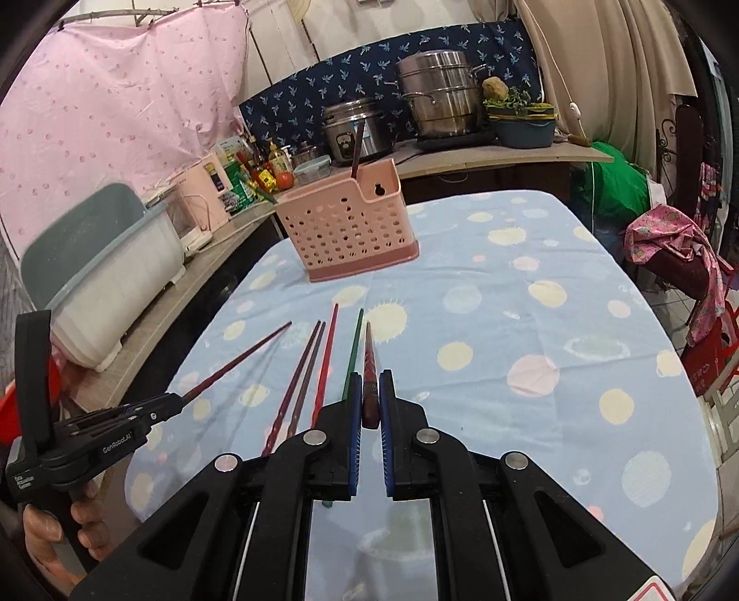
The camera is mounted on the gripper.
The spot at (526, 323) is how far from the camera? Tell me briefly.
Answer: In camera coordinates, the spot at (526, 323) has a depth of 263 millimeters.
The spot at (316, 390) is how far from the camera? Tell me briefly.
Answer: In camera coordinates, the spot at (316, 390) has a depth of 290 millimeters.
The spot at (495, 329) is how far from the camera? Tell me briefly.
Answer: In camera coordinates, the spot at (495, 329) has a depth of 272 millimeters.
The spot at (423, 508) is how far from the camera? Tell me briefly.
Answer: In camera coordinates, the spot at (423, 508) has a depth of 170 millimeters.
The spot at (392, 487) is how far from the camera? Tell me briefly.
Answer: In camera coordinates, the spot at (392, 487) has a depth of 64 millimeters.
